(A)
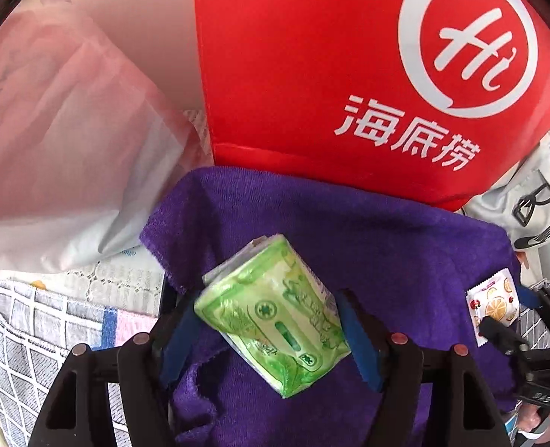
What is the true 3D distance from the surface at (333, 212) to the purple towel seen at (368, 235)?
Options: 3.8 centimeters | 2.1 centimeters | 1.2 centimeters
3.8 centimeters
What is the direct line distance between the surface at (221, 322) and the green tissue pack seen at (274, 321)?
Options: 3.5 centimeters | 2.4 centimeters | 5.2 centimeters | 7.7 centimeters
2.4 centimeters
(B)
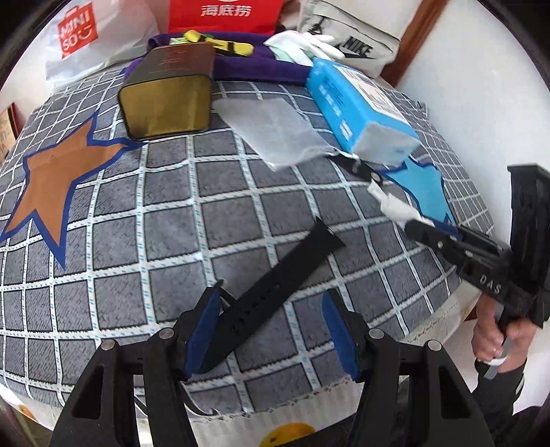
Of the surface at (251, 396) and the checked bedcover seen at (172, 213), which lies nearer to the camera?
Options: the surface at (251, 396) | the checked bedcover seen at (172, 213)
the surface at (251, 396)
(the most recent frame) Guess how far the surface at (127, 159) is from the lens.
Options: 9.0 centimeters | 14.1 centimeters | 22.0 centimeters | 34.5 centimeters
14.1 centimeters
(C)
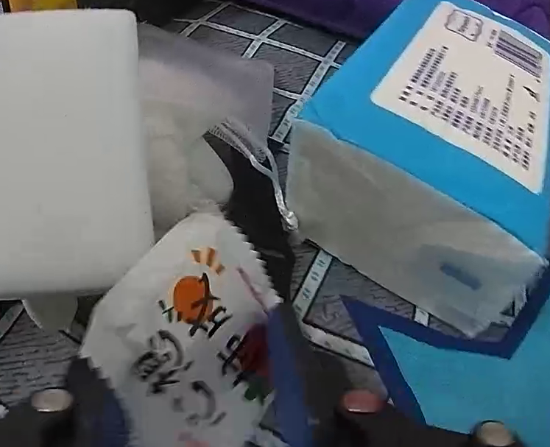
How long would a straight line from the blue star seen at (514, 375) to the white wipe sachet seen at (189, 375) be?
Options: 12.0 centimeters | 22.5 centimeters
12.0 centimeters
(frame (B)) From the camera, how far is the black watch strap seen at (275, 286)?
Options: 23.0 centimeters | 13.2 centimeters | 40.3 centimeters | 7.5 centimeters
13.2 centimeters
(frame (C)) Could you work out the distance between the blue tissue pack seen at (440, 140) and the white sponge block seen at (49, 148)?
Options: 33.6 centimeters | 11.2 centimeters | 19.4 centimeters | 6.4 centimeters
11.2 centimeters
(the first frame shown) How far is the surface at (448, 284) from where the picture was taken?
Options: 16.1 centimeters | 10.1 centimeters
16.1 centimeters
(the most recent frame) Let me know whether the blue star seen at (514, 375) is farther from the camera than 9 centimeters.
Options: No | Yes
Yes
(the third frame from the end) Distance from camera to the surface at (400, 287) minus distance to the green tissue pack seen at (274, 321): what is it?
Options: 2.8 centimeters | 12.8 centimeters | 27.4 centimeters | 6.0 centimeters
6.0 centimeters
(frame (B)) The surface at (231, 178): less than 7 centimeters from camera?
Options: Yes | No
No
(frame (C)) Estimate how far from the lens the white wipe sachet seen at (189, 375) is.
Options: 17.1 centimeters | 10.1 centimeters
10.1 centimeters
